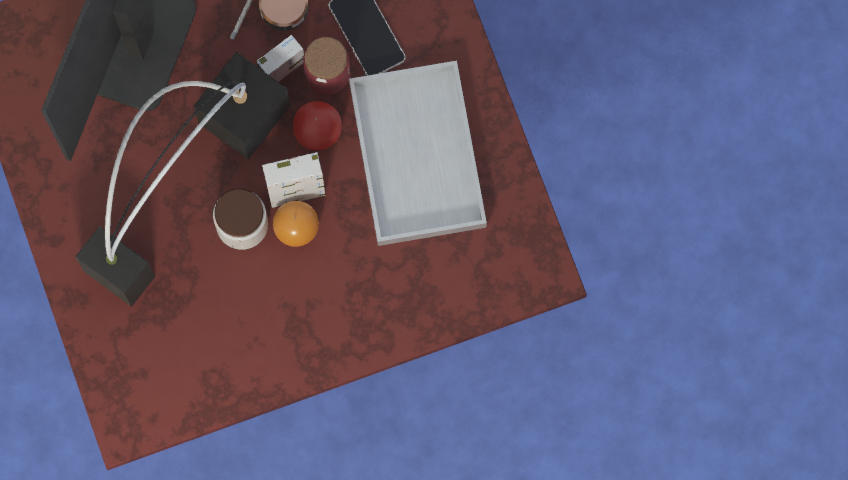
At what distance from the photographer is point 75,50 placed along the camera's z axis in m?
4.351

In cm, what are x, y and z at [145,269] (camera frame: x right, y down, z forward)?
(-46.4, 4.9, 459.7)

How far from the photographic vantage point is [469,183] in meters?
4.737

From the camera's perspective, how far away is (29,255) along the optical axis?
5.408 meters

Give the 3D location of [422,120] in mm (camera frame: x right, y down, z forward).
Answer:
(-3, -206, 4761)

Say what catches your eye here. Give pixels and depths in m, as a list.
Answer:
- phone [368, 35]: 4.787 m
- box [294, 179]: 4.574 m

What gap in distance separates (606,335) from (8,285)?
117.2 centimetres

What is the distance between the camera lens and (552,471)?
17.461ft

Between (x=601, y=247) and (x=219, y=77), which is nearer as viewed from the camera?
(x=219, y=77)

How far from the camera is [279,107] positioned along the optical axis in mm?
4695

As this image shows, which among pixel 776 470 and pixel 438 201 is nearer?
pixel 438 201

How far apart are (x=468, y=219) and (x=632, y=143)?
2.704 ft

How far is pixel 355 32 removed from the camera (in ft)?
15.709

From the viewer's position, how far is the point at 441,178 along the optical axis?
15.548 ft

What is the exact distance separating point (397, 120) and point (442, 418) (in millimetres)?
806

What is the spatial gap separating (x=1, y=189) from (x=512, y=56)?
104.5 cm

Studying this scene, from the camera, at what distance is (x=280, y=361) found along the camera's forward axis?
4.674 m
